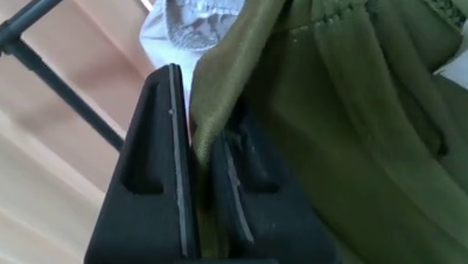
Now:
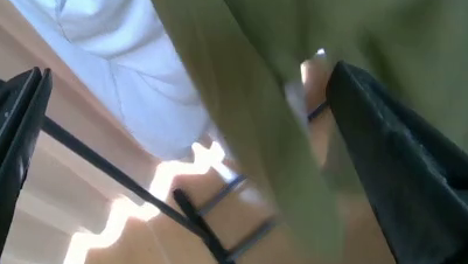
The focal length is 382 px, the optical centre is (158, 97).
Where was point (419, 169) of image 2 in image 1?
on the gripper
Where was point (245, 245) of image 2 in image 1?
out of view
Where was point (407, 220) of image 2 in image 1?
on the gripper
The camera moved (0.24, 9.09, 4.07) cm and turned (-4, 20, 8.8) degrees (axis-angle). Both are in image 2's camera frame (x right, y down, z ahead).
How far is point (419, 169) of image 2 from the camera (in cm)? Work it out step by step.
In image 1: it moves with the camera, so can't triangulate
Estimated depth: about 10.0 cm
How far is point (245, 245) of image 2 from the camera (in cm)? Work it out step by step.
In image 1: out of view, so can't triangulate
Estimated depth: about 106.6 cm
